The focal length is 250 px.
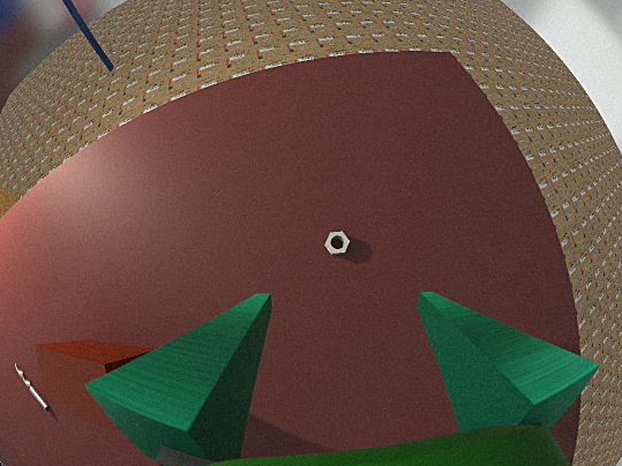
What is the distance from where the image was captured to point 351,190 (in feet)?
0.669

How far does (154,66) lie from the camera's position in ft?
4.169

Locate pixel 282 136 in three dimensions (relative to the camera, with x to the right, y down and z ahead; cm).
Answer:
(-2.7, -8.8, 21.6)

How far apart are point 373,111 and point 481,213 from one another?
0.149 m

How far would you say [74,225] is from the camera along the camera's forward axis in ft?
0.642

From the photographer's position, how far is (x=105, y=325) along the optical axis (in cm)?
17.3

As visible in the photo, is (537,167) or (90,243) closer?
(90,243)

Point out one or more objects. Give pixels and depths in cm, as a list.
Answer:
- nut [339, 237]: 18.9 cm
- block [88, 368]: 10.1 cm

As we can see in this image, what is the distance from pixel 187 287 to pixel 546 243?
1.211 feet

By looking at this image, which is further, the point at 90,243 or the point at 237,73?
the point at 237,73

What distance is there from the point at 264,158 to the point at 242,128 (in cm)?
4.3

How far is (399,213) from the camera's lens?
0.199m

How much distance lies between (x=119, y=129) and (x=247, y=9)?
2.113 metres

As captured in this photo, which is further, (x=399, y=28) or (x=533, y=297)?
(x=399, y=28)

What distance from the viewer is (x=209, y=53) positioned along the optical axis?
4.175 feet

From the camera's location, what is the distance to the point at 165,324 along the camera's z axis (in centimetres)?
17.7

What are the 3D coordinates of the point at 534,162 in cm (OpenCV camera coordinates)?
(145.2, -45.1, 110.4)

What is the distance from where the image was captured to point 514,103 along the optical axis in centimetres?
122.3
